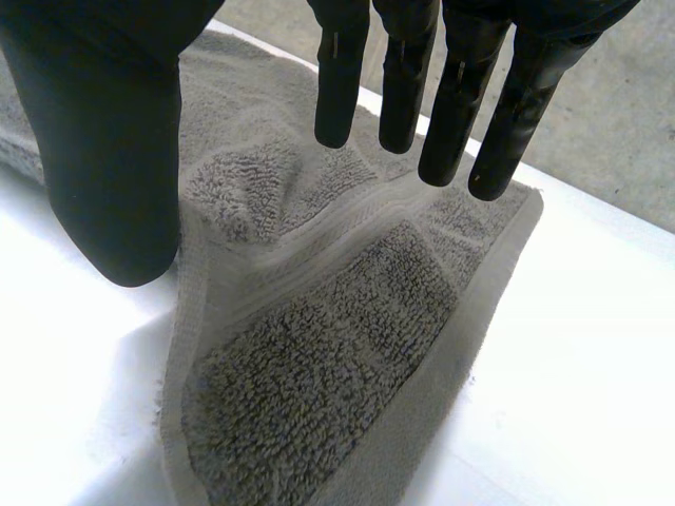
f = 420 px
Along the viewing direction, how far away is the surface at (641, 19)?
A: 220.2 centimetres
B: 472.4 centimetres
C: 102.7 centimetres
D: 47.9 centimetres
D
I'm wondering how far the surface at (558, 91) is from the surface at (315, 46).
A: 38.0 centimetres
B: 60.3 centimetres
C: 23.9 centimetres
A
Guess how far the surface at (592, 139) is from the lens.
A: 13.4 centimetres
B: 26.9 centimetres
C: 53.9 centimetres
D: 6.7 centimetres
C
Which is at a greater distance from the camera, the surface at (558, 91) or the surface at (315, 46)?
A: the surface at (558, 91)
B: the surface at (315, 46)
B
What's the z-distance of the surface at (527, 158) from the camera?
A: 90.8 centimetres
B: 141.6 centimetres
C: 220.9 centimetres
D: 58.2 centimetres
D
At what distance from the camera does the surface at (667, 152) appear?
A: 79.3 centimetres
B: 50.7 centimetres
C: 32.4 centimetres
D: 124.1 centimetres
B
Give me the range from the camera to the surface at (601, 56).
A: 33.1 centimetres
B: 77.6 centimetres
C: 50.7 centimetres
C
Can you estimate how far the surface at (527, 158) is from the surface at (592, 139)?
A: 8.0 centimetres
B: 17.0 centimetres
A
